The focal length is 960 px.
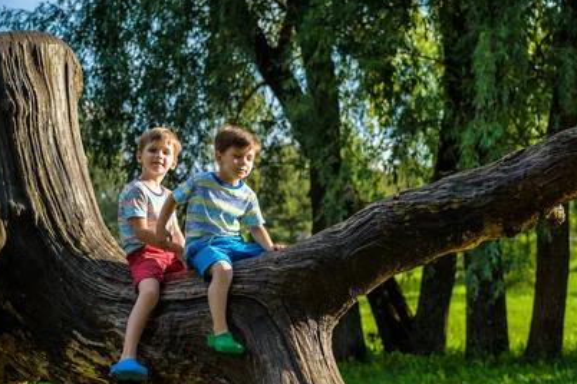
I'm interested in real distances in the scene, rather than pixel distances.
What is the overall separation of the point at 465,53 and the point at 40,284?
280 inches

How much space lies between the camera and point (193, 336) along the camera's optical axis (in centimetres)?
508

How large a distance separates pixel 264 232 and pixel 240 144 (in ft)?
1.92

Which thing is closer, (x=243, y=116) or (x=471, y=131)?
(x=471, y=131)

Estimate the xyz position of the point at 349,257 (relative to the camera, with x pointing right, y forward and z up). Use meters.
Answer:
(0.31, 4.96, -0.34)

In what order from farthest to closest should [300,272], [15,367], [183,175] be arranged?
[183,175], [15,367], [300,272]

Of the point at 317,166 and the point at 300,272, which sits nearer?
the point at 300,272

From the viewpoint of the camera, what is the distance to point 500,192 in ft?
15.6

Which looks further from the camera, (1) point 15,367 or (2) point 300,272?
(1) point 15,367

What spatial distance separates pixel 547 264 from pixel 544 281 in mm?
225

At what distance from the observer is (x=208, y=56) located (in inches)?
489

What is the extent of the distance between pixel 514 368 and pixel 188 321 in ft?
24.6

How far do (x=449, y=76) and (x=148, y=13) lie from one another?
3.80 metres

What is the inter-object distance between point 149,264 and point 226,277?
0.54 m

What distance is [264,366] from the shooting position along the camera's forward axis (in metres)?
4.81

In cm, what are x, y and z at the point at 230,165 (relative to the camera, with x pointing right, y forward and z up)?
(-30, 505, 14)

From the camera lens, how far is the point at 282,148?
519 inches

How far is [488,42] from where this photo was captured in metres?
10.3

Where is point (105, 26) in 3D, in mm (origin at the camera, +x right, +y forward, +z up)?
(-2264, 11928, 2051)

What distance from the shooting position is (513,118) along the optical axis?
11189 mm

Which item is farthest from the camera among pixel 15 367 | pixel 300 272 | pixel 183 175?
pixel 183 175

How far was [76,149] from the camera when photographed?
19.9 ft

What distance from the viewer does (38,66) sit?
5.98m
